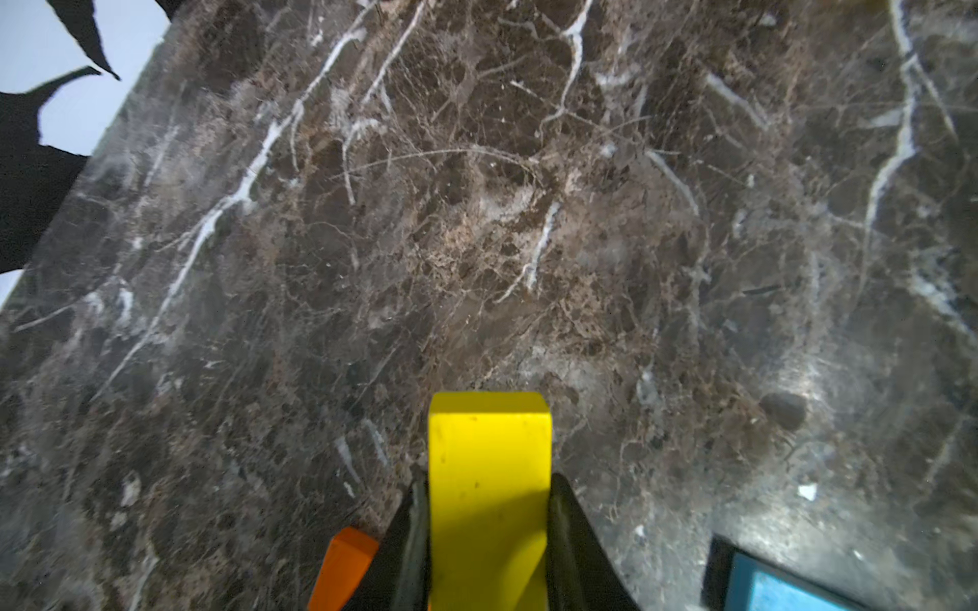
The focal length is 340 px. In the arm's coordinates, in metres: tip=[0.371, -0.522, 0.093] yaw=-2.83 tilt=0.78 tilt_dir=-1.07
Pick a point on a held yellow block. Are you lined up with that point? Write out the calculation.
Held yellow block: pixel (489, 433)
Where the gripper would land if it went straight down: (480, 490)
Offset right in the picture: about 0.005 m
Offset up in the picture: about 0.015 m
Picture right, in the arm's axes = (cos(yaw), sin(yaw)) = (cos(-2.83), sin(-2.83)) = (-0.952, -0.307)
Picture up, in the arm's axes = (-sin(yaw), cos(yaw)) = (0.307, -0.952)
Move = offset right * picture right + offset up * picture up = 0.005 * (-0.952, -0.307) + 0.015 * (0.307, -0.952) = (0.000, -0.016) m
Goal = tip + move = (0.371, -0.522) + (0.000, -0.016) = (0.371, -0.538) m
Distance to move = sqrt(0.000^2 + (-0.016)^2) = 0.016 m
Lined up (within 0.02 m)? 0.016 < 0.02, so yes
